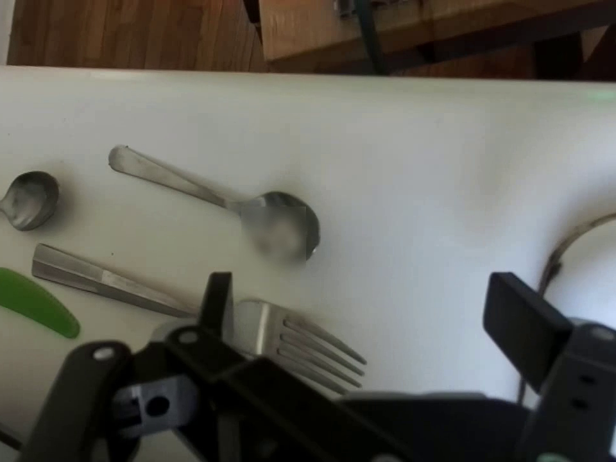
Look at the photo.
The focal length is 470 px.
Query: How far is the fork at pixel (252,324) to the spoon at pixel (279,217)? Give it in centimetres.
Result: about 5.3 cm
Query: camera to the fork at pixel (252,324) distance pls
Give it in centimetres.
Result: about 22.0 cm
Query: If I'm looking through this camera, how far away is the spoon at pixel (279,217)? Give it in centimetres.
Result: about 21.1 cm
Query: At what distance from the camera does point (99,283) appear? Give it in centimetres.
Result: about 25.0 cm
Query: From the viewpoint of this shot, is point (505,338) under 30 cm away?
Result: yes
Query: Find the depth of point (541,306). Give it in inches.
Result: about 5.4 in
